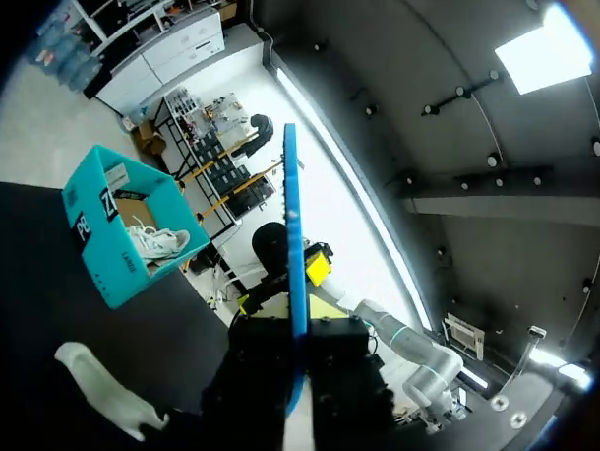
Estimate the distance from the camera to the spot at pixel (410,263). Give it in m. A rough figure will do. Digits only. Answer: 3.4
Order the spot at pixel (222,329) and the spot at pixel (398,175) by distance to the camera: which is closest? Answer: spot at pixel (222,329)
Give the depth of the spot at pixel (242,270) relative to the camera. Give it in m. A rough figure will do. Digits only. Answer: 3.2
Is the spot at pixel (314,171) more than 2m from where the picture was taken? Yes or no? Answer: Yes.
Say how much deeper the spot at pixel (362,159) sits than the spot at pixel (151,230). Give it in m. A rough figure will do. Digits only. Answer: 2.7
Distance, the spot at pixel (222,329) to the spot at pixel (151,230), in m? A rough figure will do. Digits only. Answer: 0.4
